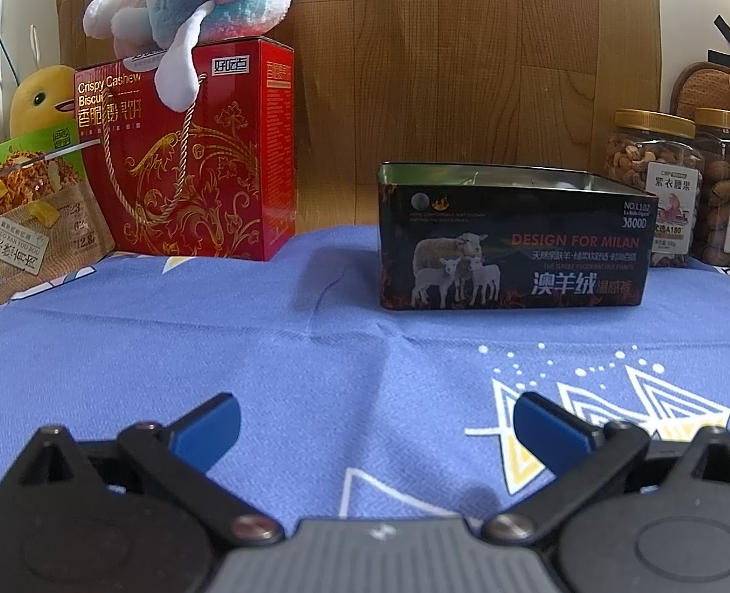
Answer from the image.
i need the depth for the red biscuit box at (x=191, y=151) approx. 13.1 inches
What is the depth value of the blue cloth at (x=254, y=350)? approx. 9.2 inches
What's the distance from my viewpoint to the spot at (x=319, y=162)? approx. 17.9 inches
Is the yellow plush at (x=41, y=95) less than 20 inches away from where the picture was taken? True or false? true
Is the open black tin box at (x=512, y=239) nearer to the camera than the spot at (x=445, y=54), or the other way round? the open black tin box at (x=512, y=239)
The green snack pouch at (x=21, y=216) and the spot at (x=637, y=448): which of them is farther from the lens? the green snack pouch at (x=21, y=216)
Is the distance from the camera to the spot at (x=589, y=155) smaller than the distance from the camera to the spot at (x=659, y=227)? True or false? false
